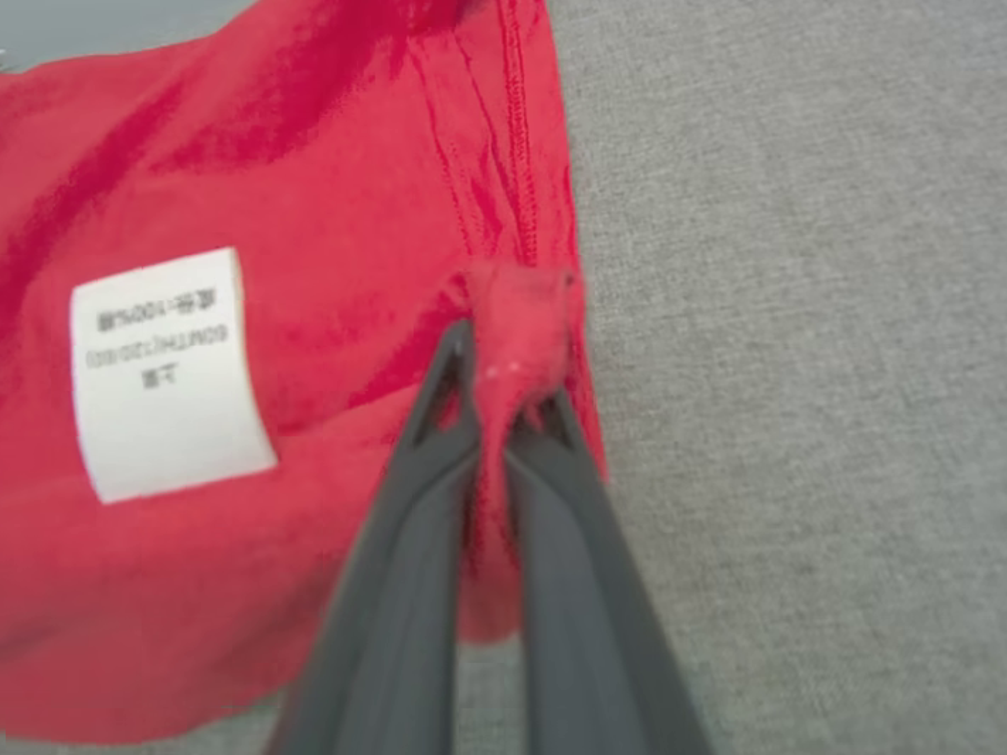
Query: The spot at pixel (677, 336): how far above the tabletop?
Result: Its height is 0.0 centimetres.
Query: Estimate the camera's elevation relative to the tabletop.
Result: It's 15.1 centimetres up.
